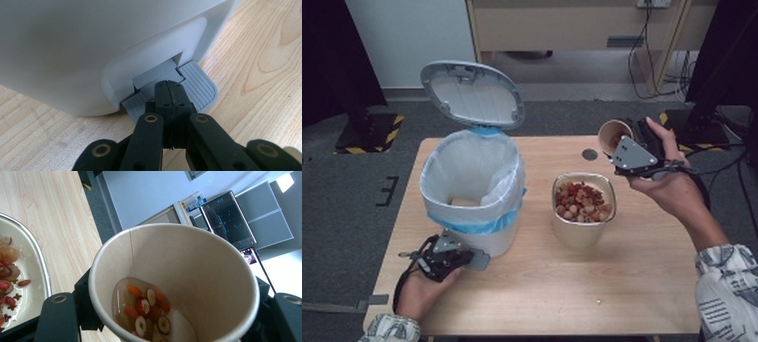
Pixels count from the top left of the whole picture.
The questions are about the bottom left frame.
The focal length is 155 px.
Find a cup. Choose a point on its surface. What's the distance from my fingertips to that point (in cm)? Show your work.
Where the fingertips would meet: pixel (162, 265), depth ≈ 11.2 cm
Cup: pixel (184, 274), depth ≈ 11.7 cm
Ahead = object depth − fingertip depth = 11.7 − 11.2 = 0.5 cm
Right of the fingertips ≈ 1.7 cm
Down from the fingertips ≈ 0.7 cm
Total distance = √(ahead² + right² + down²) = √(0.5² + 1.7² + 0.7²) = 1.9 cm
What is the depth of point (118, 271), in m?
0.096
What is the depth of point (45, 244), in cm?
32.7
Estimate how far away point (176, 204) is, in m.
1.420
